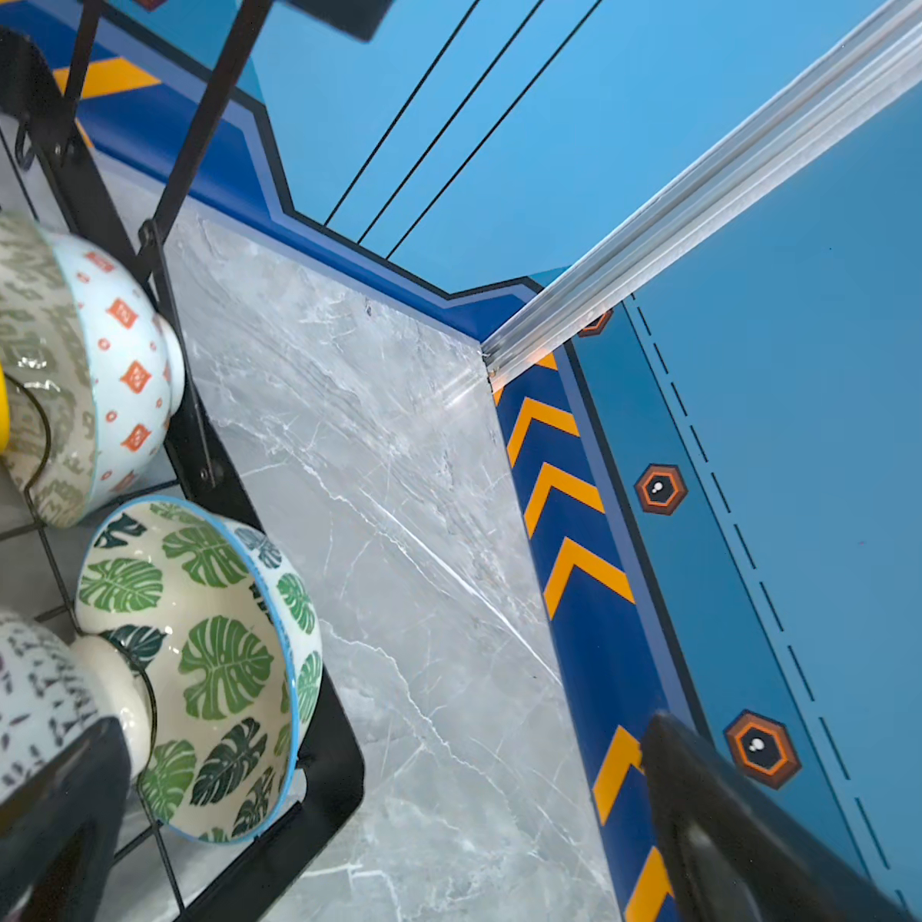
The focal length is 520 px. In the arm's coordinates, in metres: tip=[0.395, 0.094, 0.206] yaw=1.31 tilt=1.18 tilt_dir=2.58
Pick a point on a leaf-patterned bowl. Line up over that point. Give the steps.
Leaf-patterned bowl: at (190, 593)
Going straight down, the gripper lands at: (128, 800)
Error right in the picture ≈ -0.002 m
Error up in the picture ≈ 0.076 m
Picture right, in the arm's axes = (cos(yaw), sin(yaw)) = (cos(1.31), sin(1.31)) = (0.258, 0.966)
Picture up, in the arm's axes = (-sin(yaw), cos(yaw)) = (-0.966, 0.258)
Move = error right × picture right + error up × picture up = -0.002 × (0.258, 0.966) + 0.076 × (-0.966, 0.258) = (-0.074, 0.018) m
New position = tip + move = (0.395, 0.094) + (-0.074, 0.018) = (0.321, 0.112) m
Distance to move = √((-0.074)² + 0.018²) = 0.076 m
Lined up before the move (within 0.02 m)? 0.076 ≥ 0.02, so no
